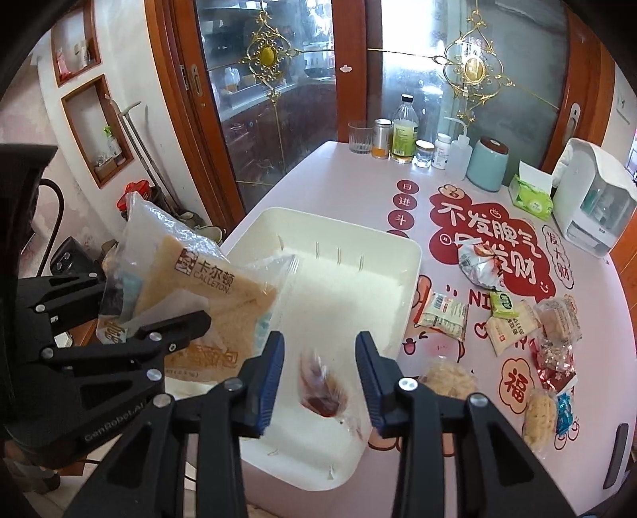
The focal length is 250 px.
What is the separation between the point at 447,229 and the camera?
1.450ft

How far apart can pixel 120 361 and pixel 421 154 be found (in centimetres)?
73.0

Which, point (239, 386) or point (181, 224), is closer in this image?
point (239, 386)

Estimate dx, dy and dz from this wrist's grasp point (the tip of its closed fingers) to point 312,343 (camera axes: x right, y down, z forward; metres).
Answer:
(-0.010, 0.057, 0.190)

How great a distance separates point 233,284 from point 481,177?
668 mm

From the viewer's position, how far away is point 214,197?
3.799 ft

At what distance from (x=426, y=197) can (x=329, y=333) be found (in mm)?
394

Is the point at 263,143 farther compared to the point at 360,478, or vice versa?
the point at 263,143

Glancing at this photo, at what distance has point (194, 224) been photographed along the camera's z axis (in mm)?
1318

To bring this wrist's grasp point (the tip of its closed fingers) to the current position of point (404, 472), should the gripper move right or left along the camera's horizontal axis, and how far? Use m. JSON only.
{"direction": "right", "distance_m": 0.021}

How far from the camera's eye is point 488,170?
1.597ft

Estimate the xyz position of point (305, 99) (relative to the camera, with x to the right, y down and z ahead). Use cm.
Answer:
(-4.6, -58.7, 66.9)

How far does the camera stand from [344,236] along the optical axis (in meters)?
0.353

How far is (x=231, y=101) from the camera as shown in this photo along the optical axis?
2.454 ft

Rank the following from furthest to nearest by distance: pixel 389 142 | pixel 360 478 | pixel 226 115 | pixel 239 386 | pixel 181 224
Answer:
pixel 226 115
pixel 389 142
pixel 360 478
pixel 181 224
pixel 239 386

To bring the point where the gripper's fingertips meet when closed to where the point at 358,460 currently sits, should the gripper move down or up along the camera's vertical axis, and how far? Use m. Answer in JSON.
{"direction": "down", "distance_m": 0.121}

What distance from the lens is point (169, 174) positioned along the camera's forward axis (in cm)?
112.0

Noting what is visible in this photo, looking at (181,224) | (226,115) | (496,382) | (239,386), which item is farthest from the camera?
(226,115)

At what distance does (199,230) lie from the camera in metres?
1.319

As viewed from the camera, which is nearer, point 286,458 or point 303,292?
point 286,458

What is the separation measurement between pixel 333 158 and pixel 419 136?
27.8 centimetres

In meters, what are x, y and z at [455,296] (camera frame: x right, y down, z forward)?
(0.220, 0.037, 0.349)

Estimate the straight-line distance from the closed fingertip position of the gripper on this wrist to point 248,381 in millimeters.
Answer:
56

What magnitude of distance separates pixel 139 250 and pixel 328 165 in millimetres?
581

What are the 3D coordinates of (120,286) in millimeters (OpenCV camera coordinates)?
(-121, 8, 112)

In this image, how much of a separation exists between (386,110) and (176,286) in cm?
73.9

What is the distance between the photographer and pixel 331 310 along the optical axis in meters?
0.348
